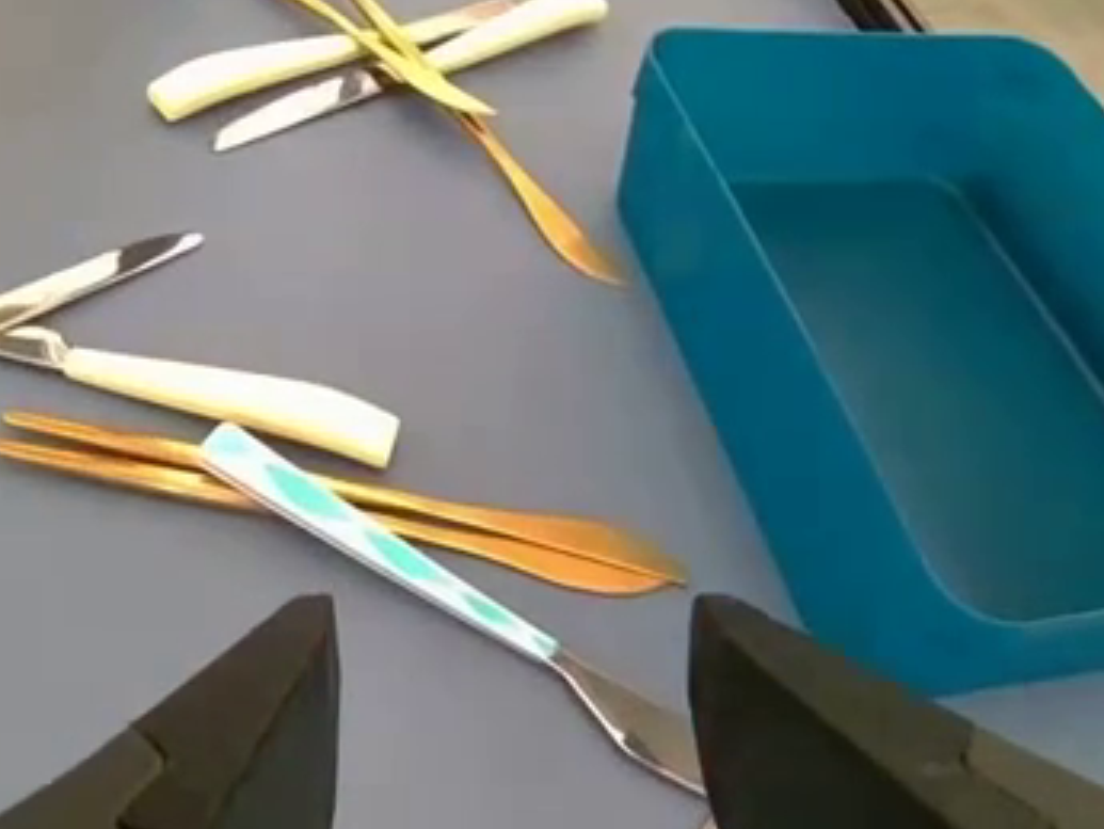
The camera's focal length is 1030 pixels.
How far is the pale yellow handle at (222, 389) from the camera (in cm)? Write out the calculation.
Actual span: about 10.6 cm
Opposite edges: (80, 349), (394, 439)
Span in the image = sqrt((394 - 80)^2 + (439 - 349)^2) = 327 px
Distance from the camera = focal length * actual span / span in the image = 1030 * 10.6 / 327 = 33.4 cm
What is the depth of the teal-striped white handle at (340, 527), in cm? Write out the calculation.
Actual span: about 11.7 cm
Opposite edges: (209, 439), (538, 660)
Span in the image = sqrt((538 - 209)^2 + (660 - 439)^2) = 396 px
Distance from the camera = focal length * actual span / span in the image = 1030 * 11.7 / 396 = 30.4 cm
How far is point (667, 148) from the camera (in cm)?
36.9
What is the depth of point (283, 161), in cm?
41.3
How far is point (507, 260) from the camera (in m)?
0.397
